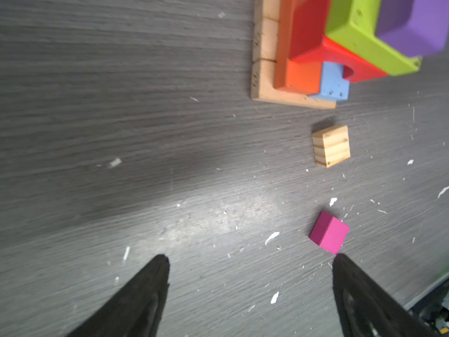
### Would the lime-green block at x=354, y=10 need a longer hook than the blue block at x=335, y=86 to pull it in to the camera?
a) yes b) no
b)

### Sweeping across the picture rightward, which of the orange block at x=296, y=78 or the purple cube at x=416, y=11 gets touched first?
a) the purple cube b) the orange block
b)

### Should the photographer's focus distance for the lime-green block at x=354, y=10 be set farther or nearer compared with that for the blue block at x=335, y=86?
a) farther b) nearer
b)

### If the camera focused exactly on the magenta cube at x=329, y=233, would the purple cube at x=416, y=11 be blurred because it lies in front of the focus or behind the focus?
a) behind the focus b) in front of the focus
b)

